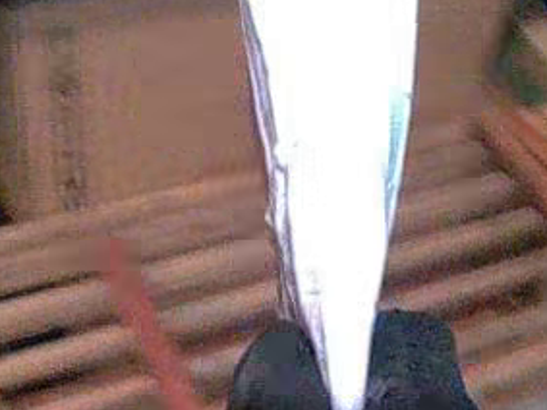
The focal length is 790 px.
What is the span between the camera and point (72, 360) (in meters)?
0.501

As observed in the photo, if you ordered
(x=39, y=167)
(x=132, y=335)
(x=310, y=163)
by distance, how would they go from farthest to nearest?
(x=39, y=167) → (x=132, y=335) → (x=310, y=163)

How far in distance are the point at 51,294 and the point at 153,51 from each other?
0.197 meters

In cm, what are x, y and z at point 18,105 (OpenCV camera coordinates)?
(-18.3, -7.0, 57.5)

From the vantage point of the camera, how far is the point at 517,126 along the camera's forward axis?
69.6cm

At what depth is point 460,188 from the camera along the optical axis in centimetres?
63.8

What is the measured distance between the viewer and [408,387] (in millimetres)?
77

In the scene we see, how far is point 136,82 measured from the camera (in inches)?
24.03

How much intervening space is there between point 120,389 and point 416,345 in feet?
1.388

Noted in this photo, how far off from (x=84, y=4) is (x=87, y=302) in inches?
8.00

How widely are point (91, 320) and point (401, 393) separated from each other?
0.484m

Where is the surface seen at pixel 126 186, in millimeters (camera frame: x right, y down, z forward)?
(-123, -14, 664)

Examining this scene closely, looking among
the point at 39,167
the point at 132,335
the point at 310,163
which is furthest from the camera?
the point at 39,167

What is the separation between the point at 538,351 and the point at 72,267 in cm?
33.0

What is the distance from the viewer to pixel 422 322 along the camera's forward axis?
9.2cm

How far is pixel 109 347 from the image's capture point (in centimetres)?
50.9

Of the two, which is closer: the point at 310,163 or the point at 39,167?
the point at 310,163

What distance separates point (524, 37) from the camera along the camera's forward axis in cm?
85.7

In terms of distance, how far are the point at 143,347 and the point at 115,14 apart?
0.240 meters

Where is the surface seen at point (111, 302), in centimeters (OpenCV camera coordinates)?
(-11.1, 6.7, 53.1)

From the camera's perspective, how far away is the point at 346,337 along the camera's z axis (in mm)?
82

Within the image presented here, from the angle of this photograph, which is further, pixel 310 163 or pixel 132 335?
pixel 132 335
